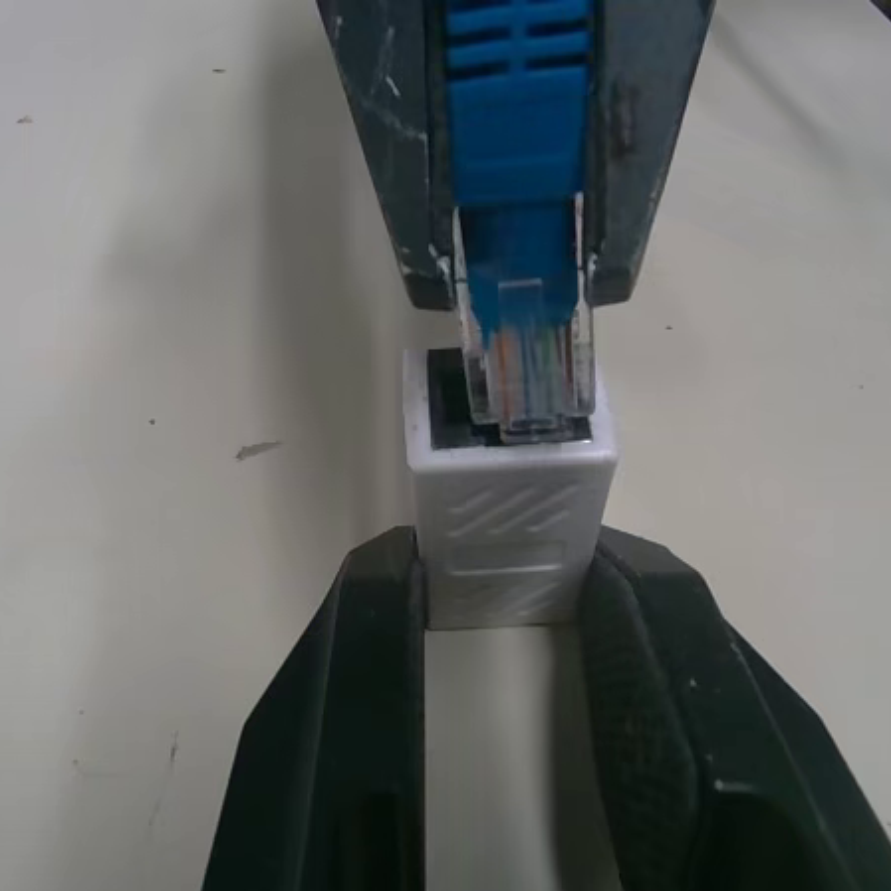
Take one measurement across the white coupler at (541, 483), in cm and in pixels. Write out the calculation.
Physical size: about 2.0 cm
Endpoints: (414, 491), (612, 480)
Apparent size = sqrt((612 - 414)^2 + (491 - 480)^2) = 198 px
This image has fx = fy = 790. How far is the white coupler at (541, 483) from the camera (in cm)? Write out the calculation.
Depth = focal length * physical size / apparent size = 790 * 2.0 / 198 = 8.0 cm
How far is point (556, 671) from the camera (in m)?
0.097
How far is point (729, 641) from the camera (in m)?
0.068
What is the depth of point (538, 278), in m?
0.070
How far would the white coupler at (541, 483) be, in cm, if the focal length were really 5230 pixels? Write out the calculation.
Depth = focal length * physical size / apparent size = 5230 * 2.0 / 198 = 52.8 cm
